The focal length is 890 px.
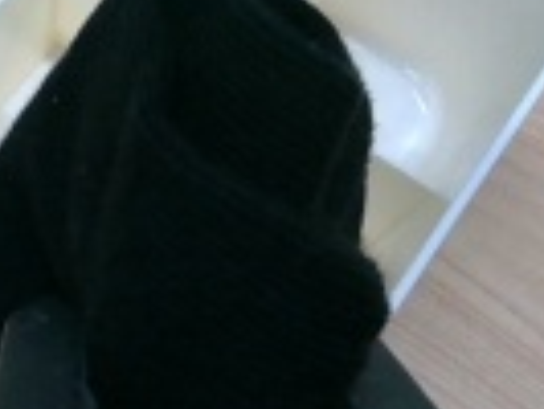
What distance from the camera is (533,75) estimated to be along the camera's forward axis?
0.223 metres

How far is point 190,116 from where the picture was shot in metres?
0.082

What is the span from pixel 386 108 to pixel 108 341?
0.717ft

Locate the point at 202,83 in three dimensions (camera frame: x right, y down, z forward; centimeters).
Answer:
(-0.7, -1.1, 8.2)

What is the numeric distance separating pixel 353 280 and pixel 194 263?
0.044ft

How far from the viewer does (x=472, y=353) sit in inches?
10.48

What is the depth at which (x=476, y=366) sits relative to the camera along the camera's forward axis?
26.5cm

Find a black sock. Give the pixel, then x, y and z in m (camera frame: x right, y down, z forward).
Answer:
(198,329), at (-0.007, 0.011, 0.077)

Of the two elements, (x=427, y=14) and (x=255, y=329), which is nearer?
(x=255, y=329)

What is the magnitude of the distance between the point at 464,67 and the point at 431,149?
0.025 m

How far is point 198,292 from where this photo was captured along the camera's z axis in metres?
0.077

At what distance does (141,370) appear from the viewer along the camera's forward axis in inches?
3.14

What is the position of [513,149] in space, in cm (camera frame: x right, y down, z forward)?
(7.1, -1.6, 29.5)

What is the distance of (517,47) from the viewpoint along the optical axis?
10.26 inches

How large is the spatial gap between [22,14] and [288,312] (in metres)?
0.186

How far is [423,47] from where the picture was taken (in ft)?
0.958
